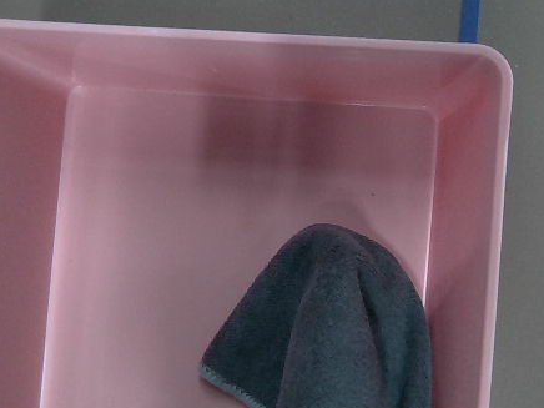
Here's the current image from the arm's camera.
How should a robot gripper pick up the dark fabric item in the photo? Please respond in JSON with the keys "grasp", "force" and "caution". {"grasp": "pinch a raised fold from above", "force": "gentle but firm", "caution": "avoid striking the container's wall or floor"}
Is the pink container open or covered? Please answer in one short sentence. The pink container is open at the top.
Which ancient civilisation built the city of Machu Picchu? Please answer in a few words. The Inca civilisation
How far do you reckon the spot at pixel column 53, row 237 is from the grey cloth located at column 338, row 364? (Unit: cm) 19.2 cm
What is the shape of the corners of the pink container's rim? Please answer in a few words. Rounded
